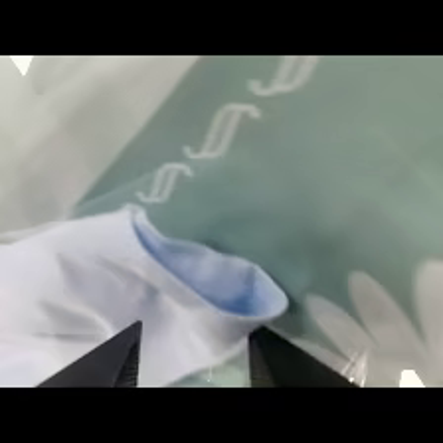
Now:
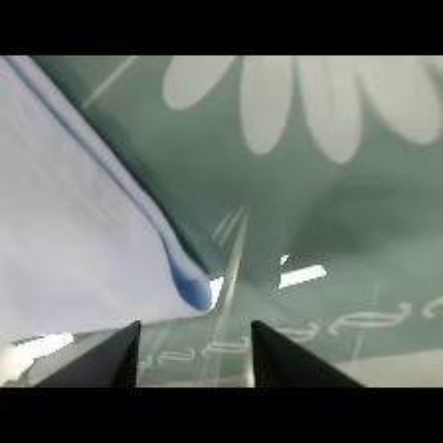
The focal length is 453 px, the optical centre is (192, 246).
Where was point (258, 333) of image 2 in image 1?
on the gripper
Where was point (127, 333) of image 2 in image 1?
on the gripper
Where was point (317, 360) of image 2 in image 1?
on the gripper
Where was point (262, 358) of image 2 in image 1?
on the gripper
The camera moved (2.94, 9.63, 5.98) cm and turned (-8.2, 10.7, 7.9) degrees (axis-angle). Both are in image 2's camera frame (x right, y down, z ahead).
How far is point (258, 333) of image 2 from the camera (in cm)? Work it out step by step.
Same point in image 1: it moves with the camera, so can't triangulate
Depth by eye ~ 18.1 cm
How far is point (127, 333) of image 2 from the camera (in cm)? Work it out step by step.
Same point in image 1: it moves with the camera, so can't triangulate
Depth by eye ~ 17.7 cm
